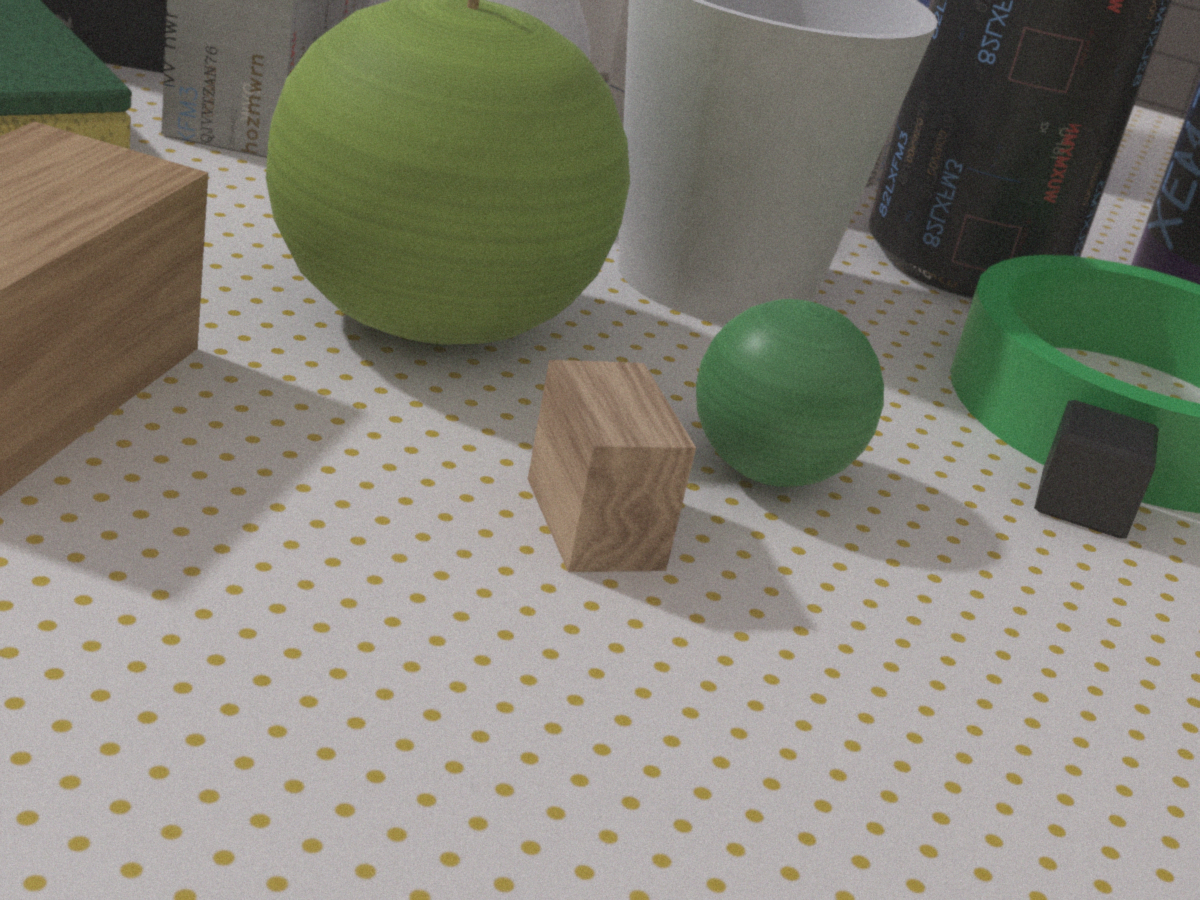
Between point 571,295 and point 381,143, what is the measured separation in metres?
0.058

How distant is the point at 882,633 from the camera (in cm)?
30.5

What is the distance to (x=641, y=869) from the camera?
23.9cm

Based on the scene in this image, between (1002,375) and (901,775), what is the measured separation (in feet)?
0.468

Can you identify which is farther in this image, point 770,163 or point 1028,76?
point 1028,76

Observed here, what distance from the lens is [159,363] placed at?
337 millimetres

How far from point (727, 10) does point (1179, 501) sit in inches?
6.05

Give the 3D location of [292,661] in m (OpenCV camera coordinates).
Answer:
(-0.051, 0.035, 0.266)

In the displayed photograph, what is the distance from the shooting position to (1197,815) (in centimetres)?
27.4

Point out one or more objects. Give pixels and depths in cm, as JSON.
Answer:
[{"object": "ball", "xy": [789, 392], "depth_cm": 32.2}]

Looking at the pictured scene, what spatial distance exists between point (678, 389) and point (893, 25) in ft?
0.391

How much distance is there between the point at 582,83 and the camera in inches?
13.64

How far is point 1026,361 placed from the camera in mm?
376

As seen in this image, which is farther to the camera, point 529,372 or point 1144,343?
point 1144,343

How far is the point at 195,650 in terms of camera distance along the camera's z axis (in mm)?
264

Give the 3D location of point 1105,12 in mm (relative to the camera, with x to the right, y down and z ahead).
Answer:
(131, -113, 416)

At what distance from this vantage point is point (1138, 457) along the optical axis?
34.4 cm

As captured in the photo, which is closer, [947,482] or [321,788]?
[321,788]
